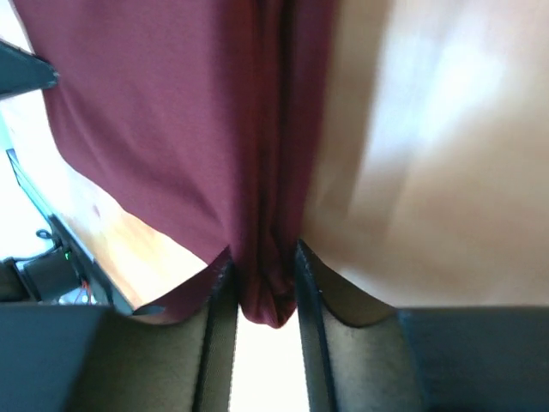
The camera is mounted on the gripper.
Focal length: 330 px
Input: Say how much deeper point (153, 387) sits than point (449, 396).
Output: 0.8 in
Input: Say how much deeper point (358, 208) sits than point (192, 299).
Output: 1.5 in
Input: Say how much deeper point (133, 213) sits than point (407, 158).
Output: 6.0 in
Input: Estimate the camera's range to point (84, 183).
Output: 14.1 in
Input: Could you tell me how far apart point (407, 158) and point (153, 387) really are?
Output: 3.5 in
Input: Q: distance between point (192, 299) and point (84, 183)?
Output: 13.1 in
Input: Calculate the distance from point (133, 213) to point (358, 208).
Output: 7.5 in
